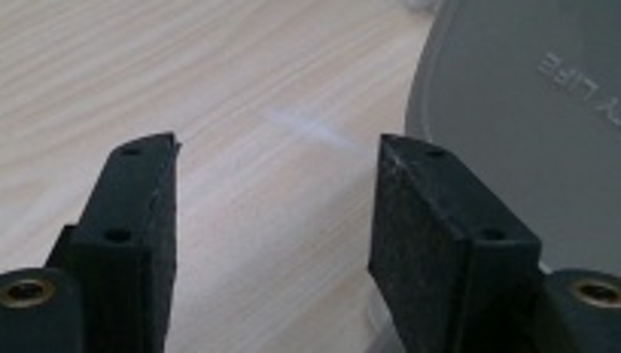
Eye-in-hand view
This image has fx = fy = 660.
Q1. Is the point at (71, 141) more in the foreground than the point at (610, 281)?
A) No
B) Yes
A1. A)

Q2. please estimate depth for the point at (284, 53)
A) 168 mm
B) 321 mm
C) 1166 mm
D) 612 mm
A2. B)

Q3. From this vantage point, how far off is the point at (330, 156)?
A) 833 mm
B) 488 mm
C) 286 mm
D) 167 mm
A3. C)

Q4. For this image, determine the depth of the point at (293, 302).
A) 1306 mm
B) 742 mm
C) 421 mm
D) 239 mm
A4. D)

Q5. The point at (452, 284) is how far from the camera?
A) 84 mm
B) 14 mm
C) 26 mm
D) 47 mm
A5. A)

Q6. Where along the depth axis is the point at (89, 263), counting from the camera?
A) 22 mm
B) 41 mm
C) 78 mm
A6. C)

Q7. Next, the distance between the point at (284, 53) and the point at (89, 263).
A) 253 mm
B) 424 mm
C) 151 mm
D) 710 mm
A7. A)

